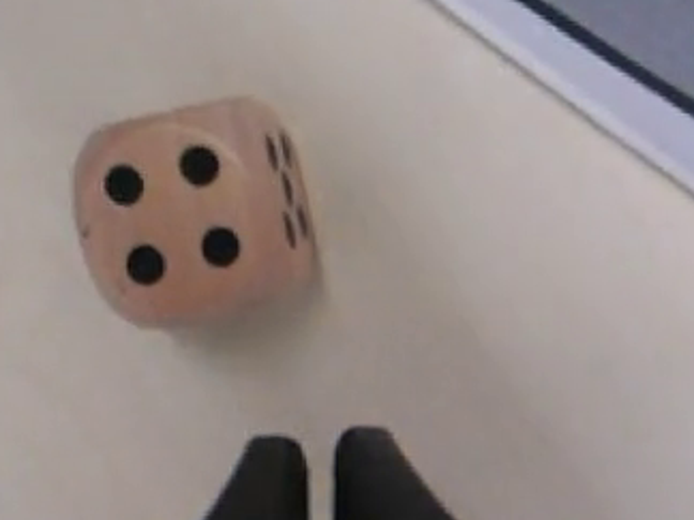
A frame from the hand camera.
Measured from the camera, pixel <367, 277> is 6.8in away.
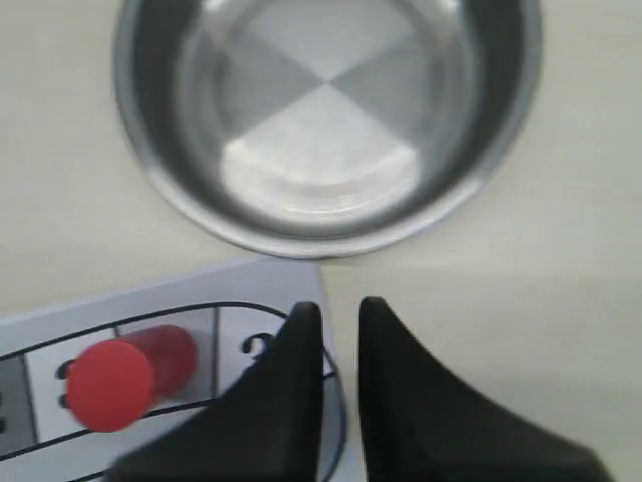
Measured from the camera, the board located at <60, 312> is 9.5in away.
